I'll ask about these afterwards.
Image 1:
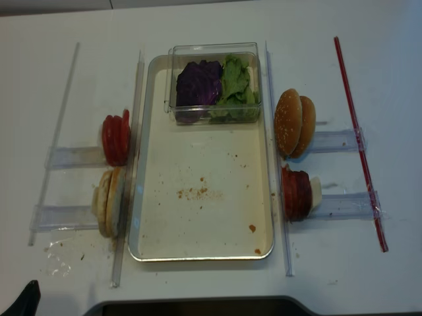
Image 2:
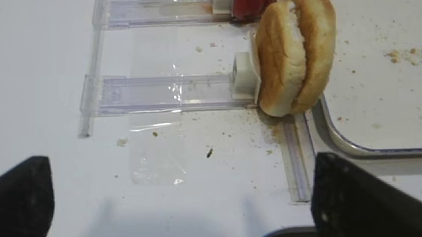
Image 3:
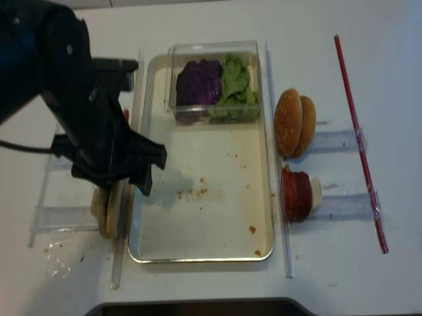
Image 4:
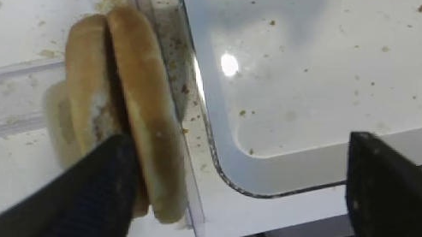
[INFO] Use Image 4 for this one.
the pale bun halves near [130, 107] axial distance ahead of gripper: 21 millimetres
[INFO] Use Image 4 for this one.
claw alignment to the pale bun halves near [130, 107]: 36 millimetres left, 8 millimetres up
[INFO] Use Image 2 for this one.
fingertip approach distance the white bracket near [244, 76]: 174 millimetres
